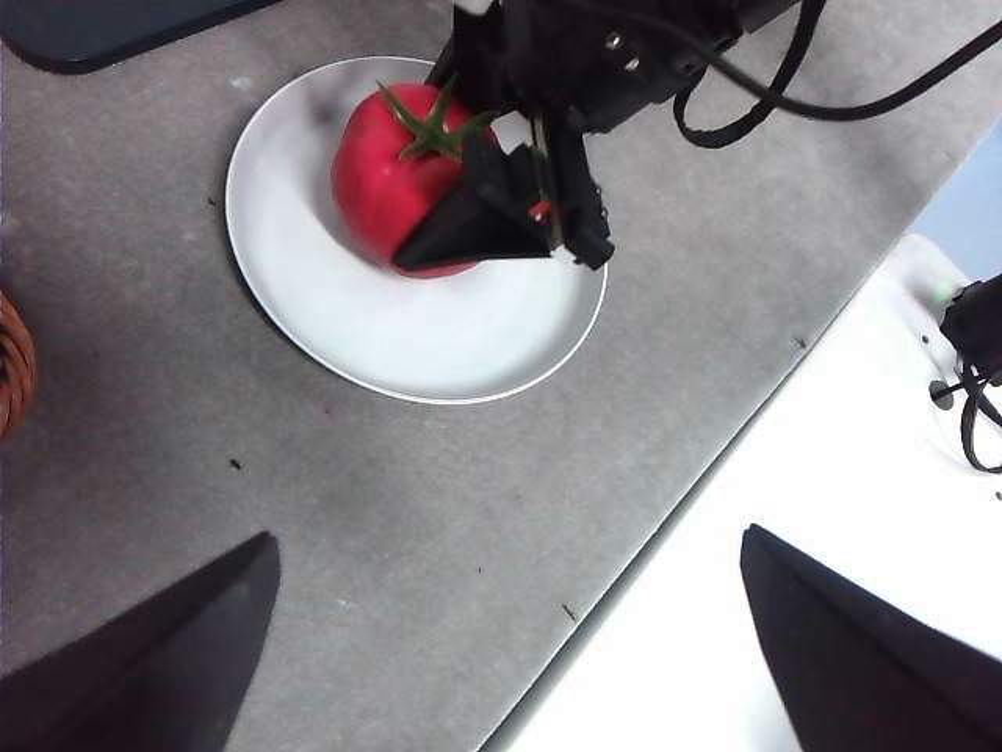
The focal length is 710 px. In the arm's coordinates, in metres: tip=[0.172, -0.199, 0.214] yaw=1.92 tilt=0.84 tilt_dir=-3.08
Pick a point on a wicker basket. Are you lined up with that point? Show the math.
Wicker basket: at (19, 368)
Going straight down, the gripper lands at: (370, 641)
Gap right in the image ≈ -0.125 m
Gap up in the image ≈ 0.072 m
Image right, in the arm's axes = (cos(yaw), sin(yaw)) = (cos(1.92), sin(1.92)) = (-0.342, 0.940)
Image up, in the arm's axes = (-sin(yaw), cos(yaw)) = (-0.940, -0.342)
Move = gap right · image right + gap up · image up = -0.125 · (-0.342, 0.940) + 0.072 · (-0.940, -0.342) = (-0.025, -0.142) m
New position = tip + move = (0.172, -0.199) + (-0.025, -0.142) = (0.147, -0.341) m
Length of the move = √((-0.025)² + (-0.142)²) = 0.144 m
Lined up (within 0.02 m)? 0.144 ≥ 0.02, so no
